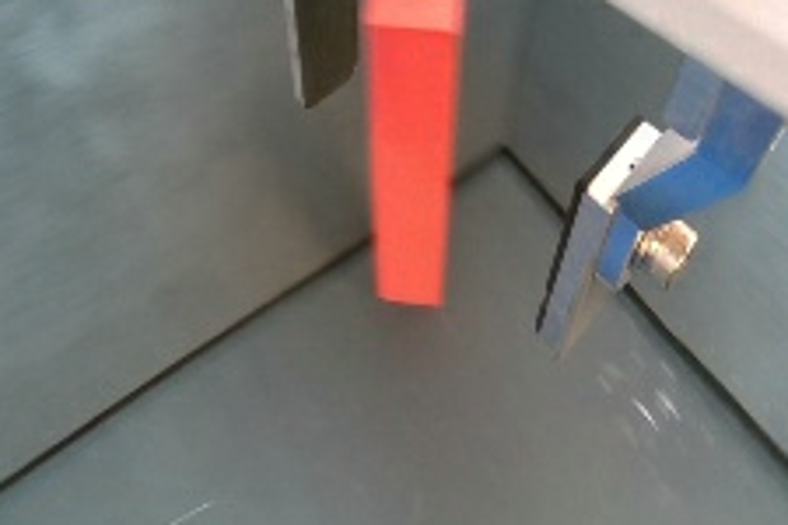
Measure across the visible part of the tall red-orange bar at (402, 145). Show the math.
Real size ≈ 4.1 cm
Endpoints: (372, 145), (453, 145)
Apparent size = 453 - 372 = 81 px
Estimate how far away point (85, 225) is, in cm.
30.2
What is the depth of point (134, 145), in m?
0.309
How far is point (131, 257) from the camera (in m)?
0.313
